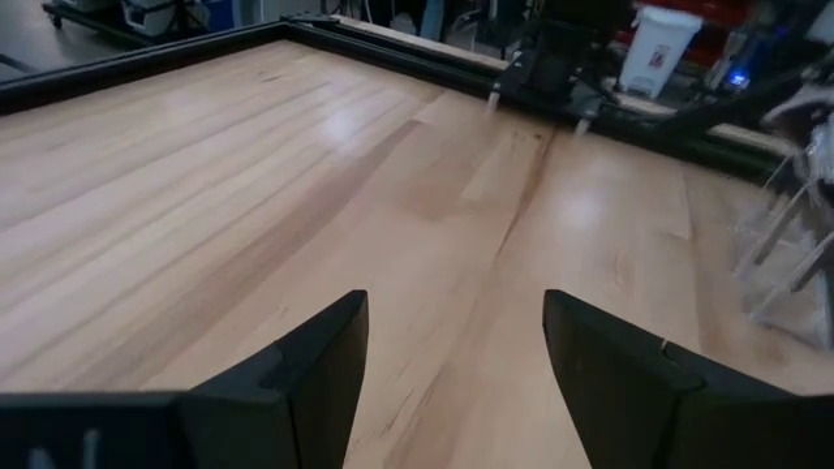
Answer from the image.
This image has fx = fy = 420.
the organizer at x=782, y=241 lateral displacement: right 254 millimetres
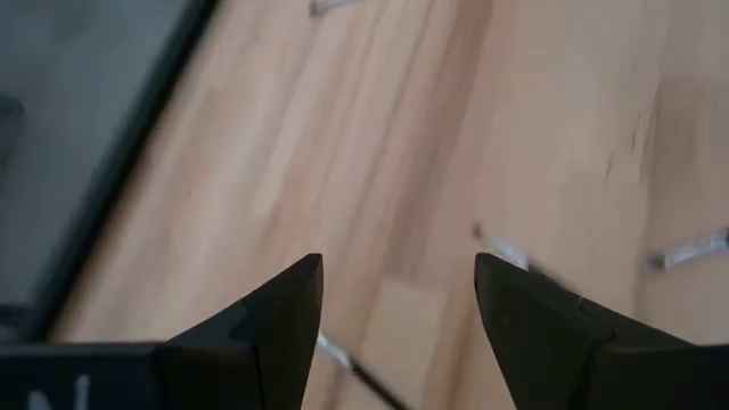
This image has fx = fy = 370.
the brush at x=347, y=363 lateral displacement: left 22 millimetres
